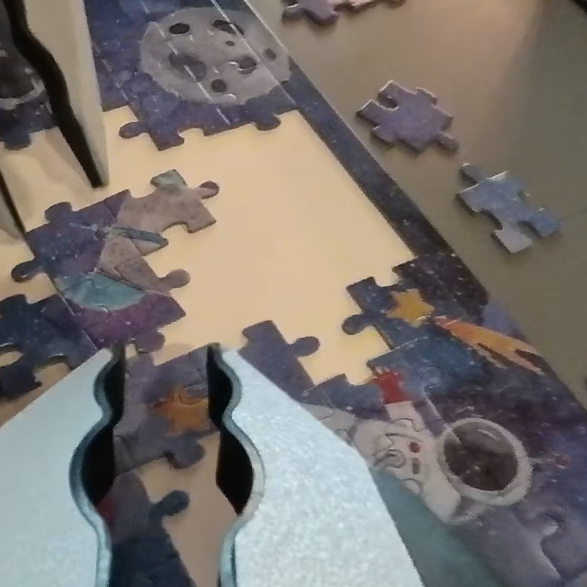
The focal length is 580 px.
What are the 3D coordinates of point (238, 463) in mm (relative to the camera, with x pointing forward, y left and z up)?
(99, 10, -31)

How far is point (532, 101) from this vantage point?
0.970ft

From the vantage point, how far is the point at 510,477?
0.611 feet

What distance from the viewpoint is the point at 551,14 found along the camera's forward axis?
1.110 feet

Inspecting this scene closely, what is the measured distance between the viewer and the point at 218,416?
12.8cm

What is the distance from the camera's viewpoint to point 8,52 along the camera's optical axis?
0.780 feet

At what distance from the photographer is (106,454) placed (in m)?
0.097

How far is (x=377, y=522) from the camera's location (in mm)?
83

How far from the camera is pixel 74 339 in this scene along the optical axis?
0.173 m

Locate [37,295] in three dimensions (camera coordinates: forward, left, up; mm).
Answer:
(179, 83, -2)

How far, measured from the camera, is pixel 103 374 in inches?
4.40
